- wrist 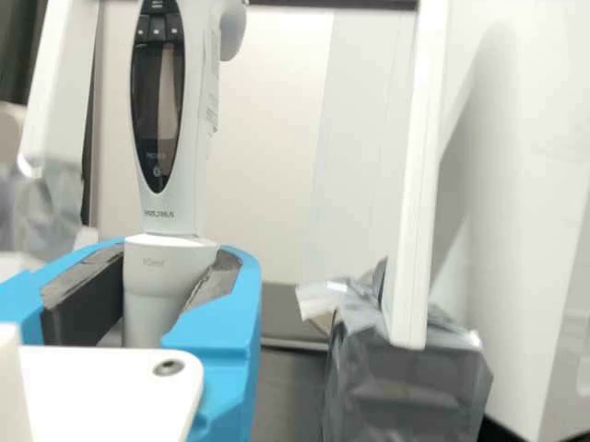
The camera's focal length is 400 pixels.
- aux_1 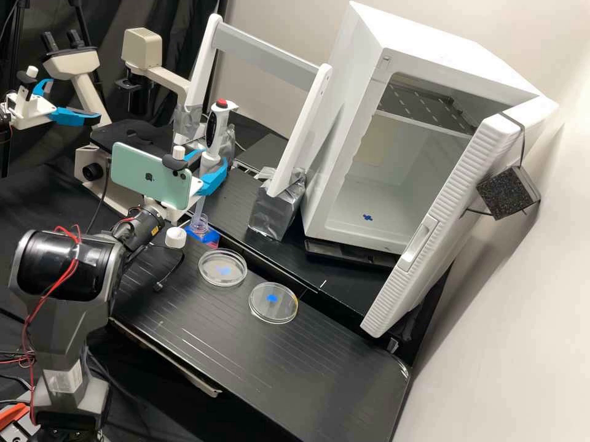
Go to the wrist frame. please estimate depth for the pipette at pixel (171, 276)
~4.6 inches

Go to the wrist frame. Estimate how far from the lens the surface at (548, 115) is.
~10.8 inches

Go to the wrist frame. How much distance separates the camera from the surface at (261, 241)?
~42.2 inches

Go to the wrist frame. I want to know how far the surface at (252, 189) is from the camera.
~42.1 inches

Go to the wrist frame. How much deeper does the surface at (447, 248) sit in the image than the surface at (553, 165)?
~2.9 inches

